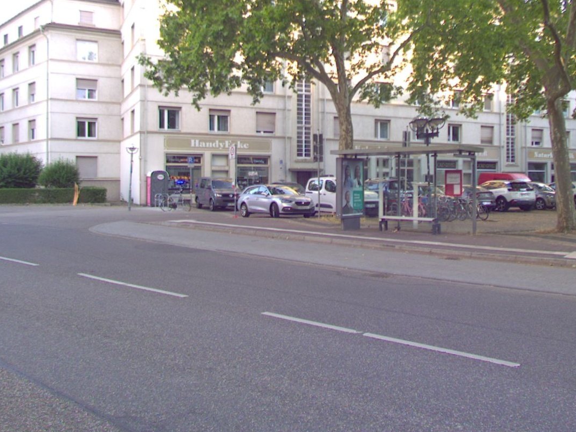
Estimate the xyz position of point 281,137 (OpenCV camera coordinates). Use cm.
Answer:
(-47, -573, 3975)

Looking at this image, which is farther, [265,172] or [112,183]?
[112,183]

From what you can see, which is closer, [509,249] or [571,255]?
[571,255]

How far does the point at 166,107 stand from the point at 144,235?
68.3 feet

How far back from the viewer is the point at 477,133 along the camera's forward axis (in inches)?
1883

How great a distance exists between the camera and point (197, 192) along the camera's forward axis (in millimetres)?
34076

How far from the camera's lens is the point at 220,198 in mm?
31202

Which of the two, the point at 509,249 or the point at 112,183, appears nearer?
the point at 509,249

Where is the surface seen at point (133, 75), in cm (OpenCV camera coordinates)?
(-1124, -994, 3862)

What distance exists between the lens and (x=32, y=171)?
37670 millimetres

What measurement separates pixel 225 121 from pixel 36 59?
1731cm

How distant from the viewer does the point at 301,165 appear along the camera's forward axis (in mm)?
40639

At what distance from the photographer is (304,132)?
41121 mm

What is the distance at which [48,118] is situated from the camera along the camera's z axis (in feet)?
136

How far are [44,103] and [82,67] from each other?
400cm

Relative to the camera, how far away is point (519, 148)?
50.2 meters

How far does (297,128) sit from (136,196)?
12879 mm

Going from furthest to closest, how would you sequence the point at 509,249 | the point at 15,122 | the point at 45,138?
the point at 15,122 → the point at 45,138 → the point at 509,249

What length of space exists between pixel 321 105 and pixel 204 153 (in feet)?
32.9

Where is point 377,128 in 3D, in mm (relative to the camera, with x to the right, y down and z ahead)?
(7376, -6996, 43549)

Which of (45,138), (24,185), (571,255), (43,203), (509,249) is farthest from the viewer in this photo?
(45,138)

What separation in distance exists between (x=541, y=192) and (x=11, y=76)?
1700 inches

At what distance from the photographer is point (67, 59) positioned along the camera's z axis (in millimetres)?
41526
